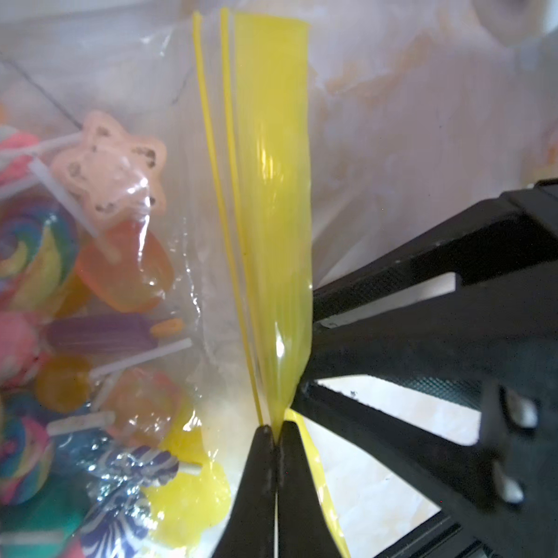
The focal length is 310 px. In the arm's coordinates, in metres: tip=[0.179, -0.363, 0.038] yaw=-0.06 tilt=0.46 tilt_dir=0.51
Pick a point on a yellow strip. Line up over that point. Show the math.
Yellow strip: pixel (198, 41)
Spot straight below the gripper: (247, 402)
Offset right in the image ≈ -0.012 m
Offset up in the image ≈ 0.110 m
Image right, in the arm's axes = (cos(yaw), sin(yaw)) = (cos(-0.06), sin(-0.06)) = (0.998, -0.060)
Image up, in the arm's axes = (-sin(yaw), cos(yaw)) = (0.060, 0.998)
Move = offset right * image right + offset up * image up = -0.012 * (0.998, -0.060) + 0.110 * (0.060, 0.998) = (-0.005, 0.111) m
New position = tip + move = (0.179, -0.363) + (-0.005, 0.111) = (0.174, -0.252) m
Distance to move = sqrt((-0.005)^2 + 0.111^2) = 0.111 m
Lined up before moving (within 0.02 m)? 0.111 >= 0.02, so no
